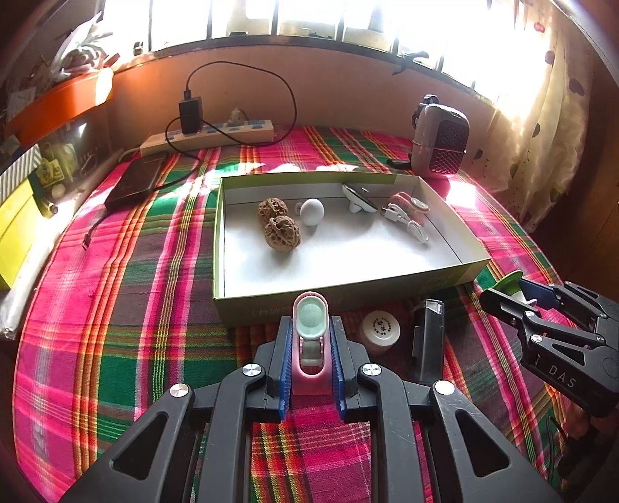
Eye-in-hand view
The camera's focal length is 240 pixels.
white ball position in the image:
(311, 211)
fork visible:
false
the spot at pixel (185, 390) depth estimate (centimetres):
6
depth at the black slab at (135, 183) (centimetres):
25
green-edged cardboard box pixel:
(348, 290)
